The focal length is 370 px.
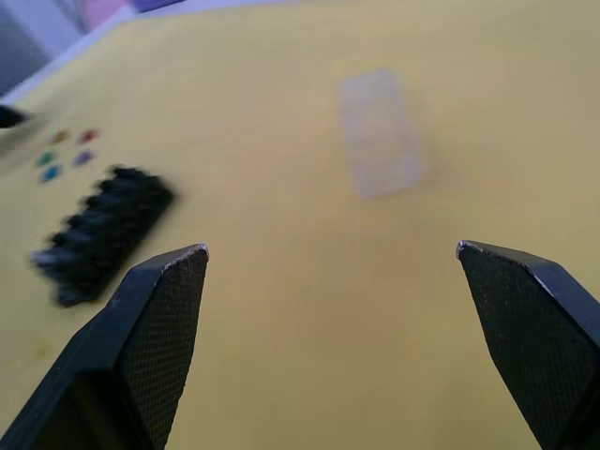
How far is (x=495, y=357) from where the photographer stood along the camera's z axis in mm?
84

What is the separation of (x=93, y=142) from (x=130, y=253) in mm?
194

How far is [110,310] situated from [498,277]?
0.080 m

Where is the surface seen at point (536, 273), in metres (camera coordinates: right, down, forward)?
(0.045, 0.010, 0.071)

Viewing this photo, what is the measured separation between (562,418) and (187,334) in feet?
0.244

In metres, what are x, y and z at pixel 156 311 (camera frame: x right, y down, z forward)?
(-0.026, 0.017, 0.067)

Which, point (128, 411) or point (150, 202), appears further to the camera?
point (150, 202)

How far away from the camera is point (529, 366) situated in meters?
0.071

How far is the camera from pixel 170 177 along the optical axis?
0.921 feet

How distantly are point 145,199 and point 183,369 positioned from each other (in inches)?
7.29

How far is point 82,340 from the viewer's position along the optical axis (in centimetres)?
5.9

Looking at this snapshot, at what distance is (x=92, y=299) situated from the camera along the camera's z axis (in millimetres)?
219

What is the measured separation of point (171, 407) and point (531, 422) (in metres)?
0.070

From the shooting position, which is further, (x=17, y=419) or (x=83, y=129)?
(x=83, y=129)

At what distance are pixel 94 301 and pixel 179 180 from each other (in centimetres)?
10.1

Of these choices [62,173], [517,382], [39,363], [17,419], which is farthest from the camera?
[62,173]

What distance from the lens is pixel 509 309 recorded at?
7.8 centimetres

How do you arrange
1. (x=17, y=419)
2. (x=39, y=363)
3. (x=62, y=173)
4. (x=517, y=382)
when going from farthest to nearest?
1. (x=62, y=173)
2. (x=39, y=363)
3. (x=517, y=382)
4. (x=17, y=419)

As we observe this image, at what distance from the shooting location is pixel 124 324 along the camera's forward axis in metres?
0.061

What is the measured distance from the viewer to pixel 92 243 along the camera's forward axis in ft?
0.723

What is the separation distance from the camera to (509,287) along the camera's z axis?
7.8 centimetres

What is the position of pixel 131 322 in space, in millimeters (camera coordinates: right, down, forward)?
(-28, 17, 61)

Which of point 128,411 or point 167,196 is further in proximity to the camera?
point 167,196
